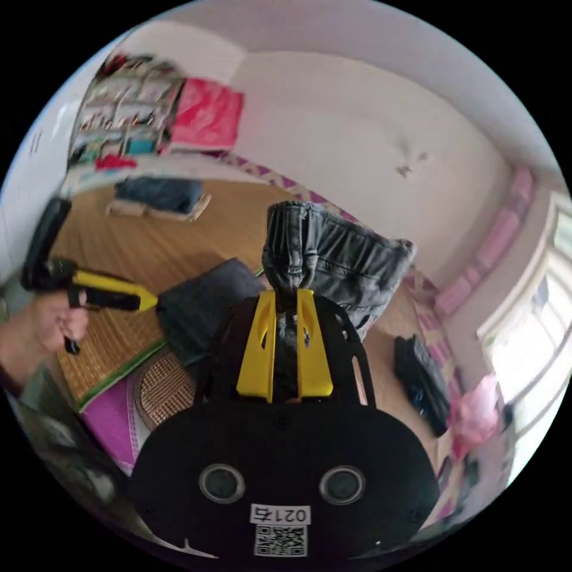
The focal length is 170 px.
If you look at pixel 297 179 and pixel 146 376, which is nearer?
pixel 146 376

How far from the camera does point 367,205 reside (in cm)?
208.8

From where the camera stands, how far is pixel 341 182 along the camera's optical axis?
6.863 ft

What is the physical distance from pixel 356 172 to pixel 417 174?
894mm

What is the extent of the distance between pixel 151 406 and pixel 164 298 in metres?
0.294

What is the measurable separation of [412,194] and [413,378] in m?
2.403

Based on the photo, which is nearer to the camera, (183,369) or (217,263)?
(183,369)

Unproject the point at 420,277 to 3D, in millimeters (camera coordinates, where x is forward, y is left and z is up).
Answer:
(2186, -2185, 195)

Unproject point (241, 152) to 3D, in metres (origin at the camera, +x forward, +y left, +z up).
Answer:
(2.421, 0.803, 2.534)

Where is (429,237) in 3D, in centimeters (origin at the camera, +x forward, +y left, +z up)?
(187.2, -214.8, 78.0)

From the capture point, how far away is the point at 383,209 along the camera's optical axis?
201.7 cm

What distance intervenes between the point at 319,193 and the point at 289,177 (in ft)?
1.841

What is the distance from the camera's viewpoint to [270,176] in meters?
2.460

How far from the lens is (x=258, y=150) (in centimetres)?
230.7

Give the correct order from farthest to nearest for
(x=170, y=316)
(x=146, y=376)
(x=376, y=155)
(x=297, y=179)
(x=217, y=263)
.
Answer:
(x=297, y=179)
(x=376, y=155)
(x=217, y=263)
(x=170, y=316)
(x=146, y=376)

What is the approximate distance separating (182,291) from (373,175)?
2.639 meters

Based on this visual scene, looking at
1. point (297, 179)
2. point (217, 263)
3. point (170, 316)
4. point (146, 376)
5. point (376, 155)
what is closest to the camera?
point (146, 376)

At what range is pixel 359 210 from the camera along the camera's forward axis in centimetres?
217.6

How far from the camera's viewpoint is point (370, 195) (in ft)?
6.600

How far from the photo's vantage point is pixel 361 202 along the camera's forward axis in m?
2.110

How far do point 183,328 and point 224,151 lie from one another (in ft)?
11.600

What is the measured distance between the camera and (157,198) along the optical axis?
0.626 m

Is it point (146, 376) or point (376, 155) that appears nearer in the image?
point (146, 376)
